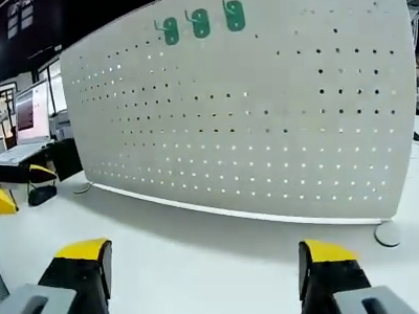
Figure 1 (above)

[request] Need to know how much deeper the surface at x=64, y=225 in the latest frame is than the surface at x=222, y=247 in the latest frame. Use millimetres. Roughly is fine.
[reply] 72mm.
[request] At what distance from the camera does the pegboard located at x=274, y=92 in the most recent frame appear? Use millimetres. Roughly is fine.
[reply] 275mm.
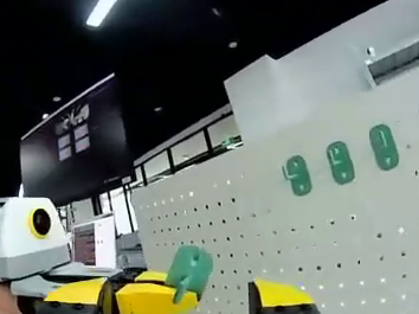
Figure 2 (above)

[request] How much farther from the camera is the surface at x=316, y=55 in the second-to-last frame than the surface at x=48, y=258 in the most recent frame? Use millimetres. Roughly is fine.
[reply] 70mm.
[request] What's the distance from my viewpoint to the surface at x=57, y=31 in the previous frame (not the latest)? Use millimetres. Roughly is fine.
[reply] 502mm.
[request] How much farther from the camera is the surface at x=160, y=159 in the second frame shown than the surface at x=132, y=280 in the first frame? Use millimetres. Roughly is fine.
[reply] 4999mm.
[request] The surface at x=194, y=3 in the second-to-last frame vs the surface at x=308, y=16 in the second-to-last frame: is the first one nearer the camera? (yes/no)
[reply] No.
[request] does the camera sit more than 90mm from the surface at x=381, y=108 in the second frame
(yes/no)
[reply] Yes.
